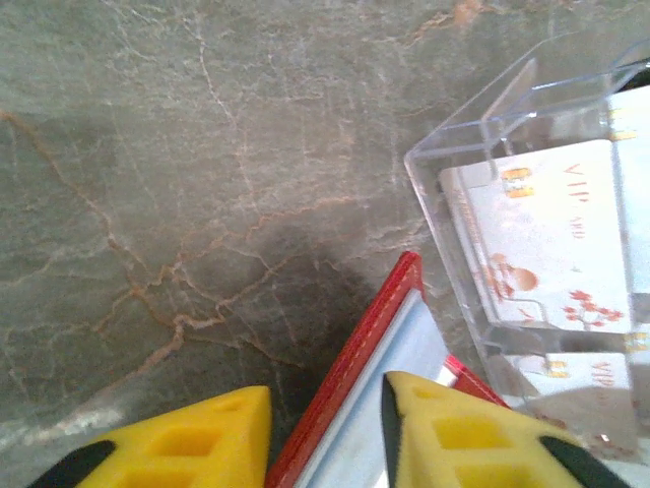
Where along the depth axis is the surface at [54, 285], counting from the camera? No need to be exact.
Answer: ~9 centimetres
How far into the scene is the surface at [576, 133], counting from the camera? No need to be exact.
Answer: ~12 centimetres
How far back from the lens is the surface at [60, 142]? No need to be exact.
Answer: ~9 centimetres
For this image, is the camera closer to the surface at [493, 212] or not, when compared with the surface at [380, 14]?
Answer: no
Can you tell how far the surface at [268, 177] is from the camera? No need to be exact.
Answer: ~12 centimetres
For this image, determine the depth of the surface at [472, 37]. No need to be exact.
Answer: ~16 centimetres
